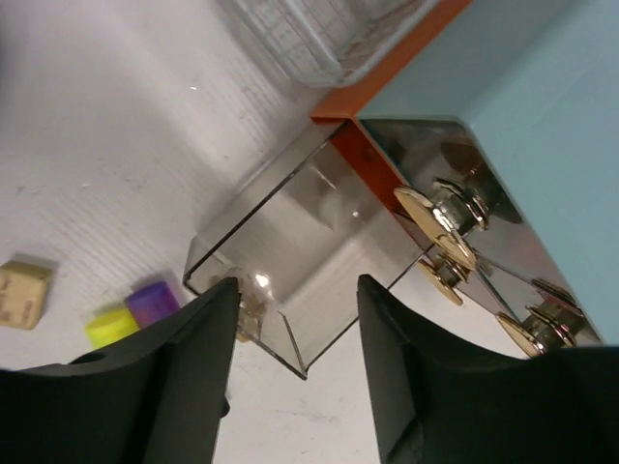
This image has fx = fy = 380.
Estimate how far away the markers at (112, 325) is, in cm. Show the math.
Actual span ≈ 2.7 cm
Endpoints: (88, 338), (132, 316)
Span in pixels = √((132 - 88)² + (338 - 316)²) = 49 px
Depth = focal length · actual span / span in pixels = 380 · 2.7 / 49 = 20.9 cm
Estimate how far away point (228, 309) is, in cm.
13.3
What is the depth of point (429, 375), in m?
0.061
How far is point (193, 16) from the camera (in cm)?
19.4
